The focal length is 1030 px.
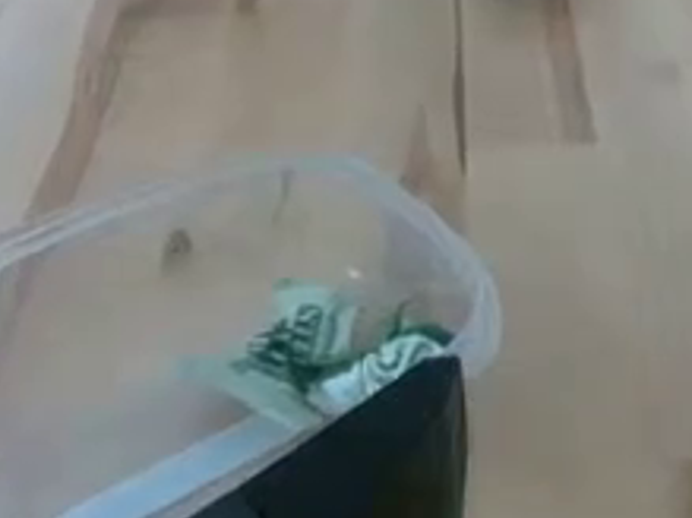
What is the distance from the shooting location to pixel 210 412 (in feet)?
0.868

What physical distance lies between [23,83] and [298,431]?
0.190 m

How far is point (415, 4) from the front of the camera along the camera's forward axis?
40.5 centimetres

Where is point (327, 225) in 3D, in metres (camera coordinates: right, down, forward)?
(-0.004, -0.010, 0.311)

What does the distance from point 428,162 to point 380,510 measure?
0.850 ft

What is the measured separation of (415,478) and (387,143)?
260mm

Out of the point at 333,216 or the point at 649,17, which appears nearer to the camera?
the point at 333,216

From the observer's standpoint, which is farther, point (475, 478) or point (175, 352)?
point (175, 352)

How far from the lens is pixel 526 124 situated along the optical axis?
1.112 ft

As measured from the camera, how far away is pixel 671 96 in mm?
344

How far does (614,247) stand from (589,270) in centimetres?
1.2

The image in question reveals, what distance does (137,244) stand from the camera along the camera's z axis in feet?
1.031

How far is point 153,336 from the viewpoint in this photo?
0.939 feet

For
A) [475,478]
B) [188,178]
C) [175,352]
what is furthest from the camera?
[188,178]

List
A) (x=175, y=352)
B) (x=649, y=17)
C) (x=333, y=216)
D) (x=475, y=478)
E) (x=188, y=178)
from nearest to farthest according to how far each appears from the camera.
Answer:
(x=475, y=478)
(x=175, y=352)
(x=333, y=216)
(x=188, y=178)
(x=649, y=17)

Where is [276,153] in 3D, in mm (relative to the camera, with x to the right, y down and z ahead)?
(-21, -34, 341)

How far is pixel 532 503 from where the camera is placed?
23.2 cm

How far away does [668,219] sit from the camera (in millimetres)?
296

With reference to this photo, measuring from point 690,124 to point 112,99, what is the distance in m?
0.197

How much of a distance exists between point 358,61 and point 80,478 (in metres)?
0.183

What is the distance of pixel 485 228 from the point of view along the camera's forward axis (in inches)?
11.94

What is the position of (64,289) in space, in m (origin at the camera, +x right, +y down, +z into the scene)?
(-0.074, 0.008, 0.304)
